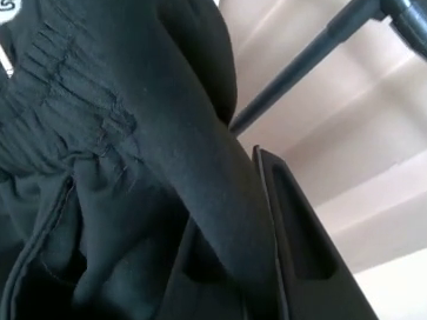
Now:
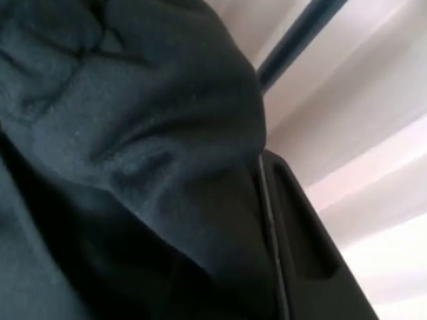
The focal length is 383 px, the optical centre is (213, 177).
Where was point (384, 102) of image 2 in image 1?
[341, 164]
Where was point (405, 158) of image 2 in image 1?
[353, 213]
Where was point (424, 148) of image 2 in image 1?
[368, 207]
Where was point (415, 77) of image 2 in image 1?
[366, 147]
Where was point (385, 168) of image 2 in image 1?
[336, 220]
